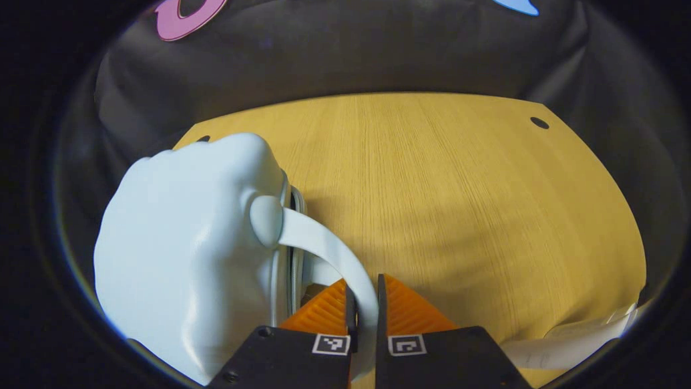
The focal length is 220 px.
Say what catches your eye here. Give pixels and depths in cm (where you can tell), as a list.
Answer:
- wooden table [465, 213]: 23.2 cm
- pale blue suitcase [185, 260]
- white tube [572, 340]

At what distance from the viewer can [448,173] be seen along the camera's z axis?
27.7cm

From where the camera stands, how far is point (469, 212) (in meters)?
0.232

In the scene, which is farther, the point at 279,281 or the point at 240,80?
the point at 240,80

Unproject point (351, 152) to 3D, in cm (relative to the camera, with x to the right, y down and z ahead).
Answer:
(0.9, -7.5, 33.4)

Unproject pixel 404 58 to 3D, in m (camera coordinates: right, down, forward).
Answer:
(0.122, -0.347, 0.375)

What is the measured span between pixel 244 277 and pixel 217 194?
0.190 feet

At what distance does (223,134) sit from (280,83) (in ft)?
0.643

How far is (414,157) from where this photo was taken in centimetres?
30.7

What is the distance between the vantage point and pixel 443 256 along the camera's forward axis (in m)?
0.205

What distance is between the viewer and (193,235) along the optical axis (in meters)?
0.098

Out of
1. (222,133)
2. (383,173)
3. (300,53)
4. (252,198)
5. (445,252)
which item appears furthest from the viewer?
(222,133)

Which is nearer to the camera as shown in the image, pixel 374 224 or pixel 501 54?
pixel 374 224

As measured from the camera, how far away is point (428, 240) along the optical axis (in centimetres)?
22.1

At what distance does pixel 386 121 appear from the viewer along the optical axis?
1.242 ft

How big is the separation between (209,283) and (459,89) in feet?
2.013

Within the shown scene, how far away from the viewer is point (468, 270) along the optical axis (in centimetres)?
18.8

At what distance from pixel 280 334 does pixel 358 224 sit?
0.189 meters
